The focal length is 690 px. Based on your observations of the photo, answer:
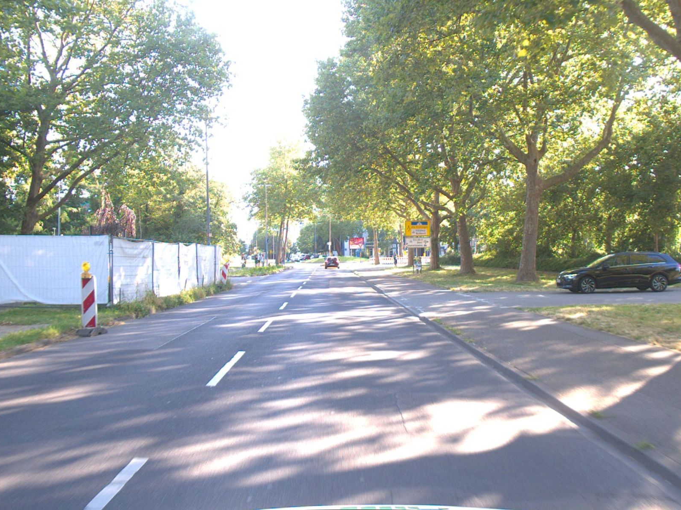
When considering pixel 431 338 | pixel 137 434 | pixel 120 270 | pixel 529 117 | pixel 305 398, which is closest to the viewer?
pixel 137 434

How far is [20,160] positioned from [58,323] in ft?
63.6

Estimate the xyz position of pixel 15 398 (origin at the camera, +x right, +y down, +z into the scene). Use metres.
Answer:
(-4.13, 1.74, 8.85)

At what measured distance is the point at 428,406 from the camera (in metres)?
7.74

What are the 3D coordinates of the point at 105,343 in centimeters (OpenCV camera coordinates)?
(-483, 174, 1427)

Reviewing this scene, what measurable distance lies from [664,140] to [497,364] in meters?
26.5

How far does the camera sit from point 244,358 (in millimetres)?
11510

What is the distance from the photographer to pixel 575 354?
11.2 meters

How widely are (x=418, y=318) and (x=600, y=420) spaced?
1260cm

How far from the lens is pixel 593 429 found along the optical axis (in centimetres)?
654

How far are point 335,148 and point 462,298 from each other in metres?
25.2

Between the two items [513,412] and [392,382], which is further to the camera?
[392,382]

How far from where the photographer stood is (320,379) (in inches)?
377

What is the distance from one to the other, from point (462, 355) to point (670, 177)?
24.5m

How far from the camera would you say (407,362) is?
11.1 m

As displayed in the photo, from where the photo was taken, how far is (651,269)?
1006 inches

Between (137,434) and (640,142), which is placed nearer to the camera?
(137,434)

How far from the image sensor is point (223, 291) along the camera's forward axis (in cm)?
3248

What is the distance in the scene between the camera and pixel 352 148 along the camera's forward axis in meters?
48.1

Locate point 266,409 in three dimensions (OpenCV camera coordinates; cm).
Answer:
(-83, 165, 771)

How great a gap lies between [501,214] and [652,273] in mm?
43225

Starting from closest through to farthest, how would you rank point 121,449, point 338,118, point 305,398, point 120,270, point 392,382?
point 121,449 → point 305,398 → point 392,382 → point 120,270 → point 338,118
